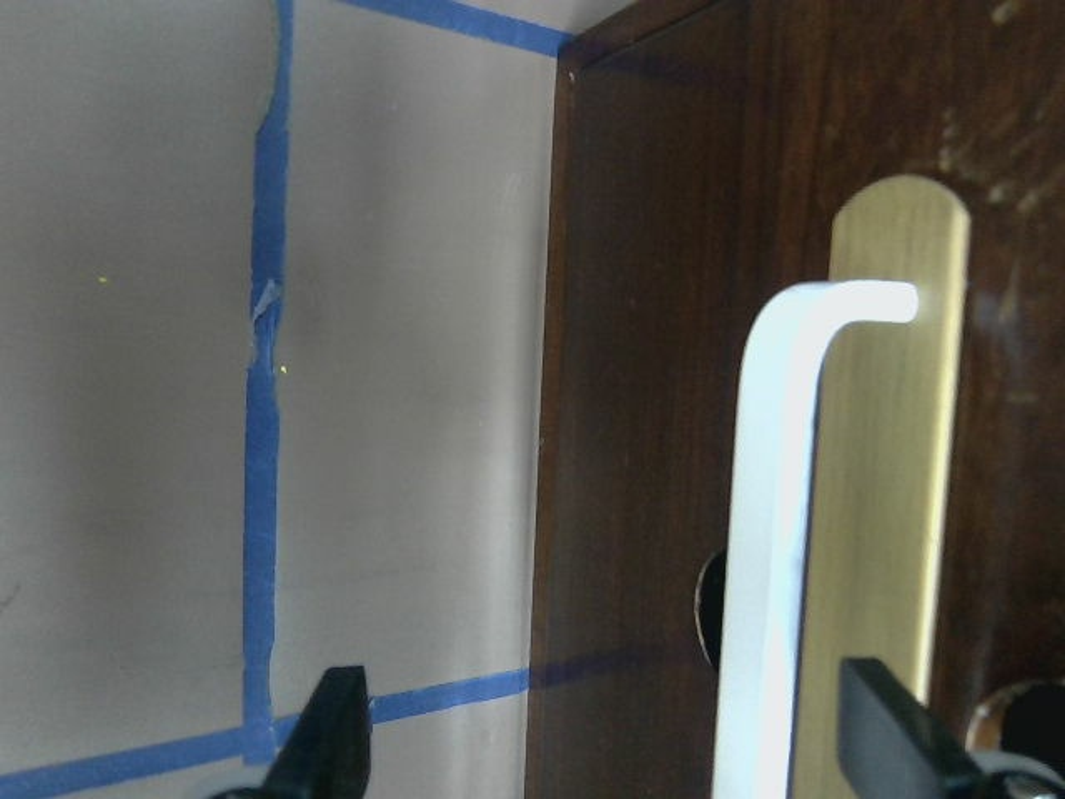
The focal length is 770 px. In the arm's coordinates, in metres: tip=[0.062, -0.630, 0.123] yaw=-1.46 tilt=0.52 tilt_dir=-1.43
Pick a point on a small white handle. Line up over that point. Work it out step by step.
Small white handle: pixel (792, 332)
Going straight down, the gripper lands at: (392, 536)
Error right in the picture ≈ 0.023 m
Error up in the picture ≈ 0.071 m
Picture right, in the arm's axes = (cos(yaw), sin(yaw)) = (cos(-1.46), sin(-1.46)) = (0.111, -0.994)
Picture up, in the arm's axes = (-sin(yaw), cos(yaw)) = (0.994, 0.111)
Move = error right · picture right + error up · picture up = 0.023 · (0.111, -0.994) + 0.071 · (0.994, 0.111) = (0.073, -0.015) m
New position = tip + move = (0.062, -0.630) + (0.073, -0.015) = (0.135, -0.645) m
Length of the move = √(0.073² + (-0.015)²) = 0.075 m
Lined up before moving (within 0.02 m)? 0.075 ≥ 0.02, so no
